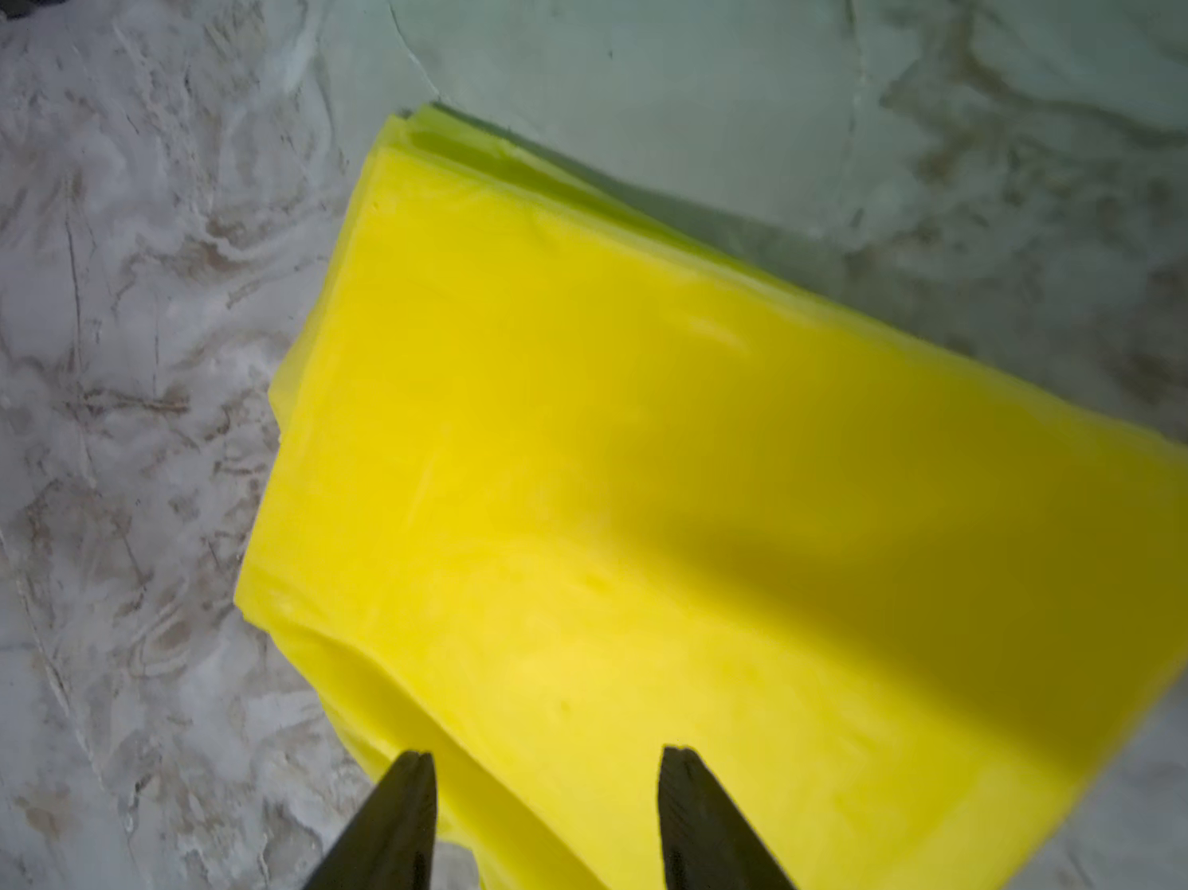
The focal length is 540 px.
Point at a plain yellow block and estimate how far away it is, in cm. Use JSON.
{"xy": [648, 506], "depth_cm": 14.2}
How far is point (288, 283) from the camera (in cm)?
20.9
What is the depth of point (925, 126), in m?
0.128
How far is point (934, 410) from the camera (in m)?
0.120
